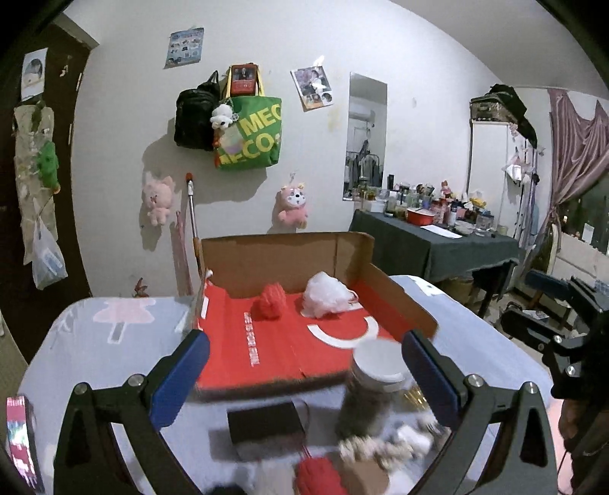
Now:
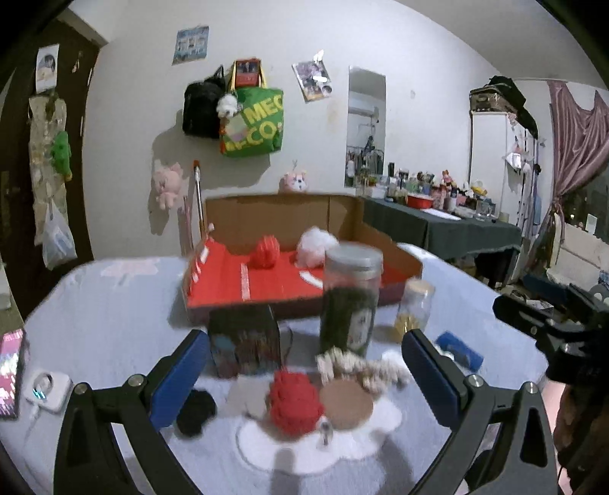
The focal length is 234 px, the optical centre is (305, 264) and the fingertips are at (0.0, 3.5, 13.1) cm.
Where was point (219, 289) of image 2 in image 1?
[223, 348]
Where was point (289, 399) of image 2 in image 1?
[316, 488]
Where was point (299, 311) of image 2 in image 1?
[312, 383]
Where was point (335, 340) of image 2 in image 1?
[356, 429]
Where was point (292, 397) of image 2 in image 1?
[318, 486]
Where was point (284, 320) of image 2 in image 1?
[298, 395]
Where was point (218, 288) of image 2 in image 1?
[222, 347]
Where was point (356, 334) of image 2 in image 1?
[375, 423]
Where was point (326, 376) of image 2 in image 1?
[347, 458]
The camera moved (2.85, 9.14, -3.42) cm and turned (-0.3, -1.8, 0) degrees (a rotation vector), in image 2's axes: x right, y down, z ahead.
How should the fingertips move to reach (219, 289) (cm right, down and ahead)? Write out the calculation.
Same point in image 1: (223, 348)
Lens distortion: too large to triangulate
Depth by eye ≈ 35.9 cm
Right of the camera ≈ -13.9 cm
Down from the camera ≈ 4.2 cm
From the fingertips = (right, down, depth) - fingertips = (-13.9, 4.2, 35.9) - (0.0, 3.5, 13.1) = (-13.9, 0.7, 22.8) cm
Between the fingers? no
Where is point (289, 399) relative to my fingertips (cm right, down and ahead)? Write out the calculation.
Same point in image 1: (316, 488)
Lens distortion: too large to triangulate
Depth by eye ≈ 17.0 cm
Right of the camera ≈ -1.3 cm
Down from the camera ≈ 11.2 cm
From the fingertips = (right, down, depth) - fingertips = (-1.3, 11.2, 17.0) - (0.0, 3.5, 13.1) = (-1.3, 7.7, 3.9) cm
Between the fingers? no
